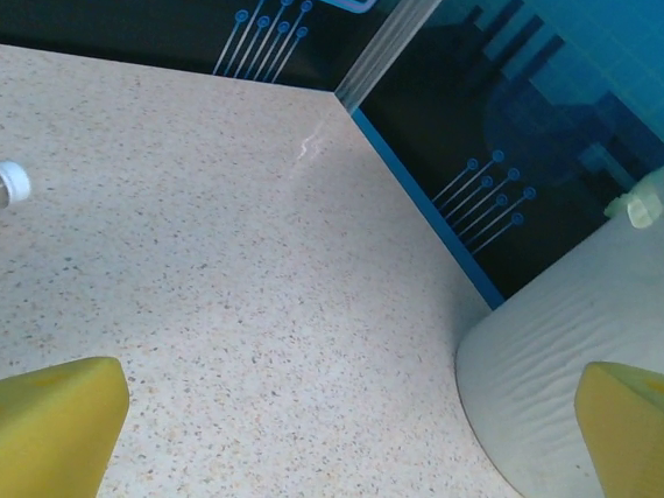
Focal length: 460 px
Input: How far away is the bottle from the hand's fingertips?
Output: 0.315 m
